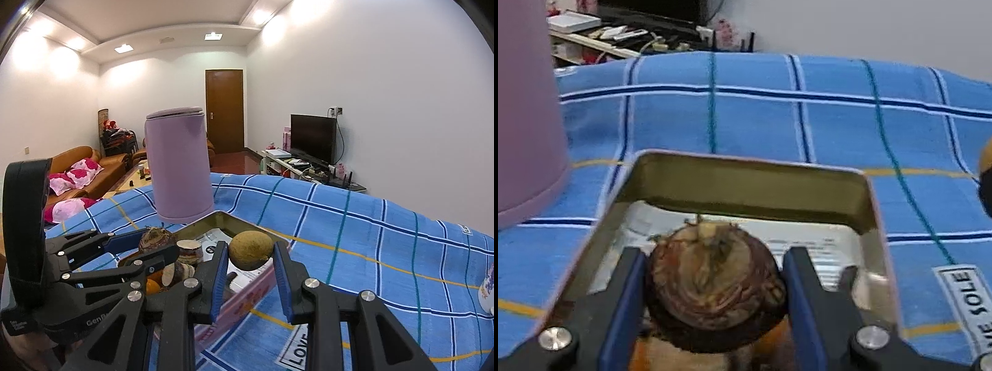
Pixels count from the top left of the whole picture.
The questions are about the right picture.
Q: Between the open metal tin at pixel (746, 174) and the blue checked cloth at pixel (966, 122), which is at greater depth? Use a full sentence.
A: For the open metal tin at pixel (746, 174) versus the blue checked cloth at pixel (966, 122), the deeper object is the blue checked cloth.
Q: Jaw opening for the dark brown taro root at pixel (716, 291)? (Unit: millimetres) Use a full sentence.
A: For the dark brown taro root at pixel (716, 291), the width is 37 mm.
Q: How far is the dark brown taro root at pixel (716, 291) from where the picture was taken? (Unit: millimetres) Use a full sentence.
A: The dark brown taro root at pixel (716, 291) lies at roughly 102 mm from the camera.
